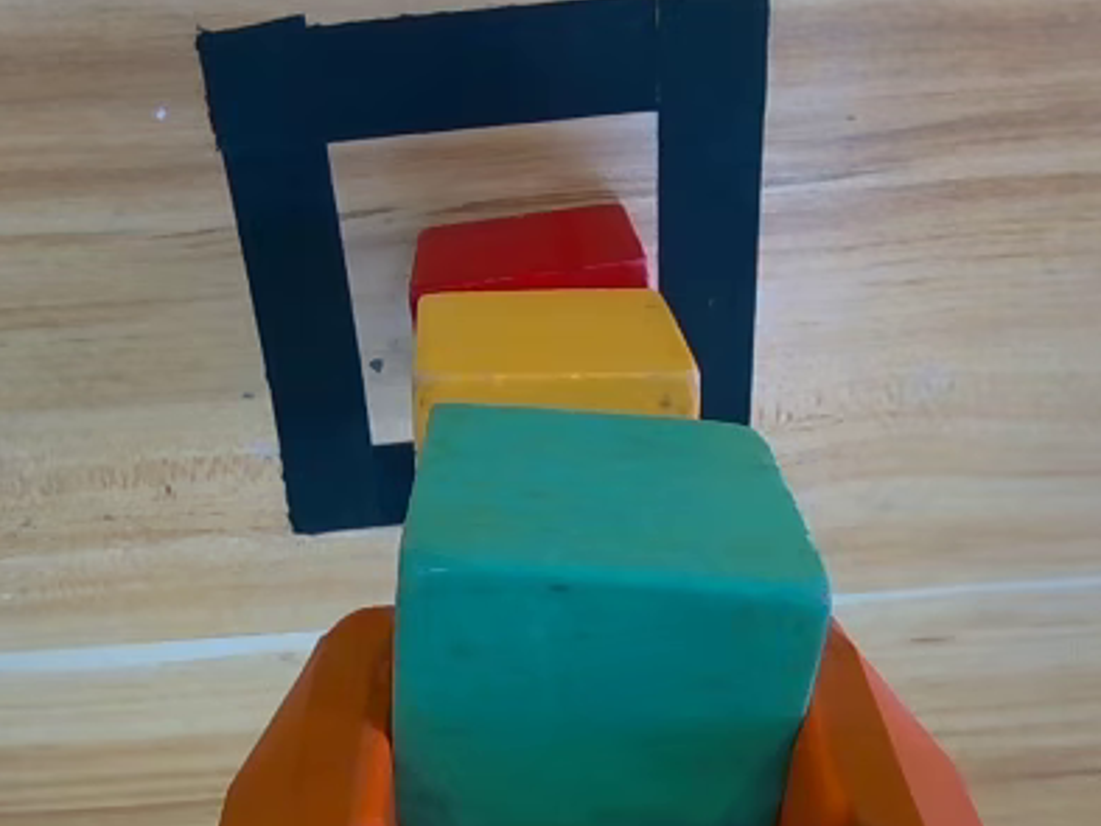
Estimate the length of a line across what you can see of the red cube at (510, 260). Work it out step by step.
Physical size: about 3.9 cm
Endpoints: (413, 277), (637, 240)
Size in pixels = sqrt((637 - 413)^2 + (277 - 240)^2) = 227 px
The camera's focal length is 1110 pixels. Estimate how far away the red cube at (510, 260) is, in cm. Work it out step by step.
Distance = focal length * physical size / size in pixels = 1110 * 3.9 / 227 = 19.1 cm
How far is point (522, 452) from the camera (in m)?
0.12
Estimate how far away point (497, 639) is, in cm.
10.4
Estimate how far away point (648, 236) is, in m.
0.22
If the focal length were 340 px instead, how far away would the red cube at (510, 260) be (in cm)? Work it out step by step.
Distance = focal length * physical size / size in pixels = 340 * 3.9 / 227 = 5.8 cm
